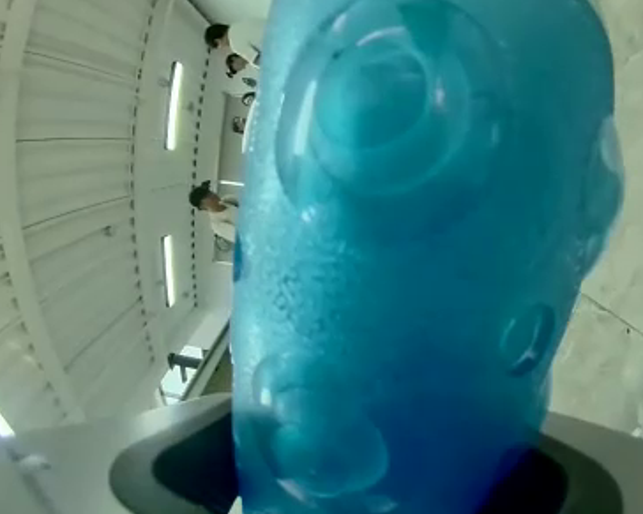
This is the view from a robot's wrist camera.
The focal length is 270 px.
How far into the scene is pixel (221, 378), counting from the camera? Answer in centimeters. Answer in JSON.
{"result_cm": 118.0}
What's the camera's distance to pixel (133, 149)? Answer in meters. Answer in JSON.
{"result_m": 3.086}
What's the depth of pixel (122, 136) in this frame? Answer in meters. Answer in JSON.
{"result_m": 2.833}
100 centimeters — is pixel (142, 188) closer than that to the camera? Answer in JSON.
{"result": false}
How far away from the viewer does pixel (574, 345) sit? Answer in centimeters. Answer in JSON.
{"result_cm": 21.5}
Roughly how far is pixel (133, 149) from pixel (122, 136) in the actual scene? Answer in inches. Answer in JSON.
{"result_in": 10.3}
